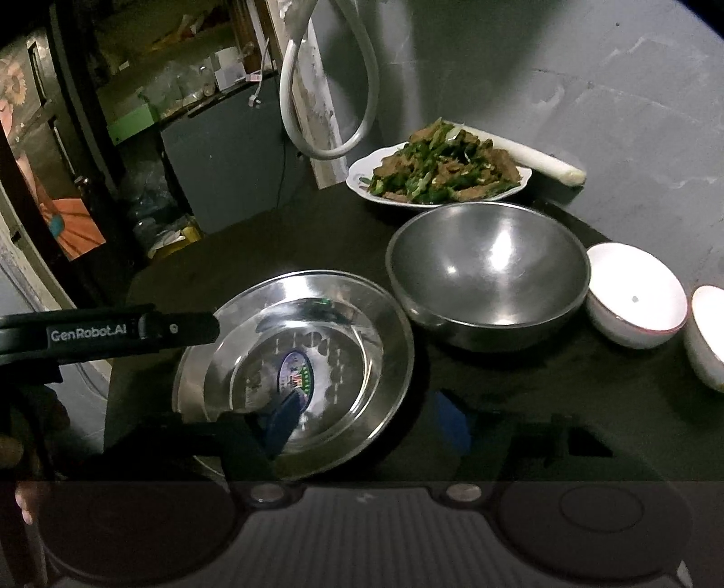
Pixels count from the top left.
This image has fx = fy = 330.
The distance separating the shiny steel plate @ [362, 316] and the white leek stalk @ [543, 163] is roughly 24.4 cm.
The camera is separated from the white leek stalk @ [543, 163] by 28.0 cm.
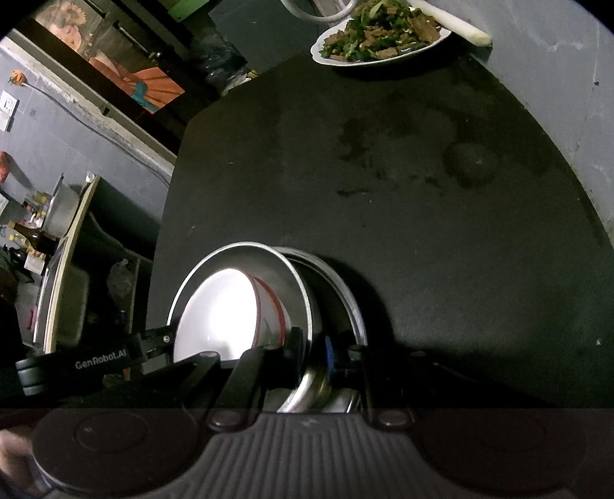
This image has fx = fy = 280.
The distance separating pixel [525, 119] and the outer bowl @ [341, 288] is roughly 24.6 cm.
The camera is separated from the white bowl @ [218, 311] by 15.1 cm.
